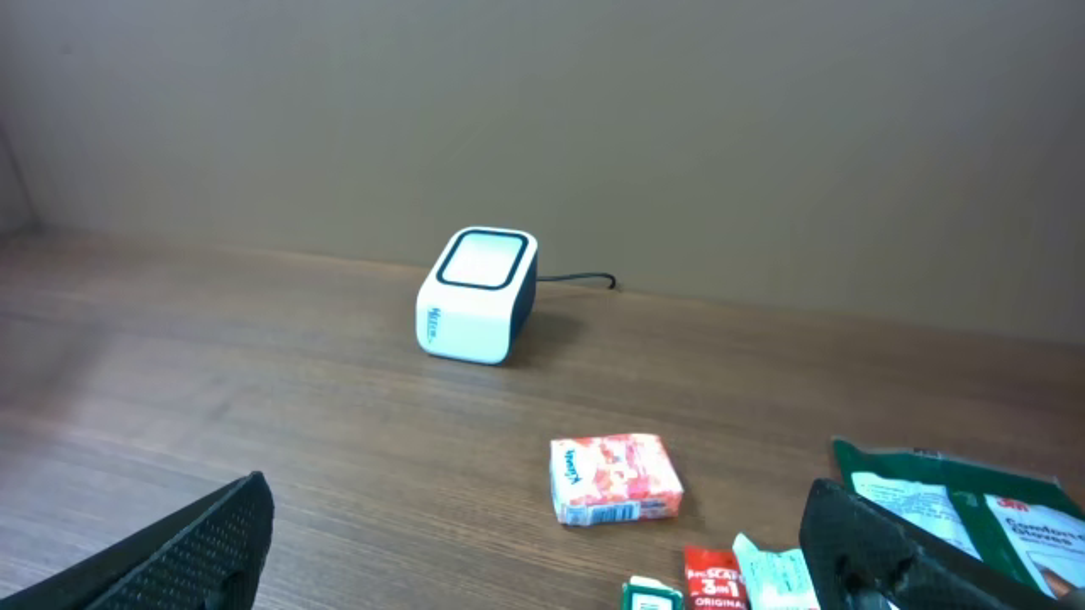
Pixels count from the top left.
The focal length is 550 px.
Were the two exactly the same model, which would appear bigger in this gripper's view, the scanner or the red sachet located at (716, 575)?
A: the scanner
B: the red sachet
B: the red sachet
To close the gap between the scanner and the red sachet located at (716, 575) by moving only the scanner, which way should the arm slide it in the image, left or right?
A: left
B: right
B: right
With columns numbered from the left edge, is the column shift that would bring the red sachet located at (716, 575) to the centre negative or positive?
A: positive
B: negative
B: negative
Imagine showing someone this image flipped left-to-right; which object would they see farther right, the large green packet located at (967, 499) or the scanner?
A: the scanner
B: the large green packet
A: the scanner
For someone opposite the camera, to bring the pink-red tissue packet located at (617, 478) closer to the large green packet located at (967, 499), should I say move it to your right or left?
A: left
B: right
A: left
